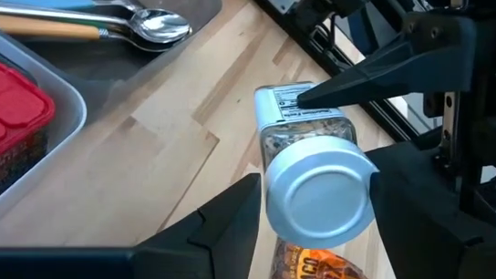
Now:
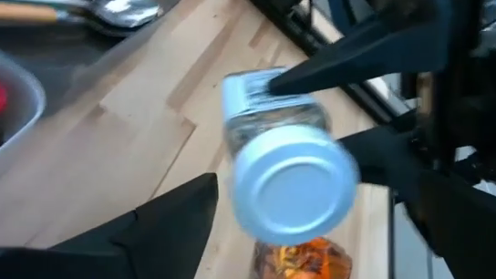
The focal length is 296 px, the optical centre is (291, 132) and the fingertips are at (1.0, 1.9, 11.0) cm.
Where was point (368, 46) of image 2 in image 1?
[396, 65]
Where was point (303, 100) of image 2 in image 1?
[331, 114]
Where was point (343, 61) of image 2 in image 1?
[371, 78]
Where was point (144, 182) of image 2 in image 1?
[169, 192]
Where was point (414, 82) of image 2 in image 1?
[439, 101]
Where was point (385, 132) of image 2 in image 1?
[408, 148]
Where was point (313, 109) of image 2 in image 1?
[340, 122]
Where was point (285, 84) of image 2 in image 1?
[314, 98]
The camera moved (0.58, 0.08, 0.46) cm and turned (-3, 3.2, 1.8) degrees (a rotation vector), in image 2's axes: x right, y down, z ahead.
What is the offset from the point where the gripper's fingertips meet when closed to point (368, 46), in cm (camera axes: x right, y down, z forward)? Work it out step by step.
Match in image 1: (396, 65)
Lens distortion: small
Corrected for the turn = (396, 65) rotated by (3, -3.2, -1.8) degrees = (377, 47)
Disparity in x = 377 - 368 = 9 px, too small to triangulate
Estimated depth: about 12.7 cm
Right of the camera = (x - centre x) * depth / focal length = (368 - 291) * 12.7 / 296 = 3.3 cm
Down from the camera = (y - centre y) * depth / focal length = (46 - 132) * 12.7 / 296 = -3.7 cm
From the fingertips = (right, down, depth) - fingertips = (3.3, -3.7, 12.7) - (1.0, 1.9, 11.0) = (2.3, -5.6, 1.7) cm
Is that point where the fingertips would close? no
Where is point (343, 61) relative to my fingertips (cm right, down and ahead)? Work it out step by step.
Match in image 1: (371, 78)
Lens distortion: small, but the point shifts too little to triangulate reliably
Estimated depth: about 12.8 cm
Right of the camera = (x - centre x) * depth / focal length = (343 - 291) * 12.8 / 296 = 2.2 cm
Down from the camera = (y - centre y) * depth / focal length = (61 - 132) * 12.8 / 296 = -3.1 cm
From the fingertips = (right, down, depth) - fingertips = (2.2, -3.1, 12.8) - (1.0, 1.9, 11.0) = (1.2, -5.0, 1.8) cm
Is that point where the fingertips would close? no
